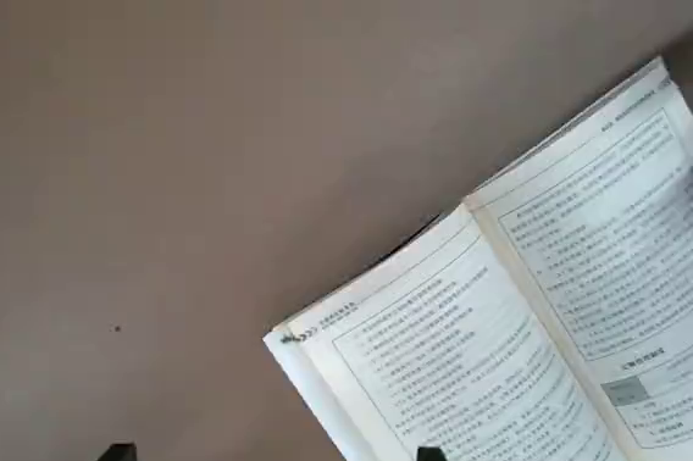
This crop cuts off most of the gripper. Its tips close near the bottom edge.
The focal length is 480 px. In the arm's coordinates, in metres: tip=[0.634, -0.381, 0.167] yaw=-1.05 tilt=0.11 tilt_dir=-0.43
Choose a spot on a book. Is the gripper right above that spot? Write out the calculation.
Book: pixel (497, 366)
Spot straight below the gripper: (273, 358)
Offset right in the picture: about 0.140 m
Offset up in the picture: about -0.001 m
Picture right, in the arm's axes = (cos(yaw), sin(yaw)) = (cos(-1.05), sin(-1.05)) = (0.498, -0.867)
Picture up, in the arm's axes = (-sin(yaw), cos(yaw)) = (0.867, 0.498)
Move = offset right * picture right + offset up * picture up = 0.140 * (0.498, -0.867) + (-0.001) * (0.867, 0.498) = (0.069, -0.122) m
Target = tip + move = (0.634, -0.381) + (0.069, -0.122) = (0.703, -0.503) m
Distance to move = sqrt(0.069^2 + (-0.122)^2) = 0.140 m
Lined up (within 0.02 m)? 0.140 >= 0.02, so no
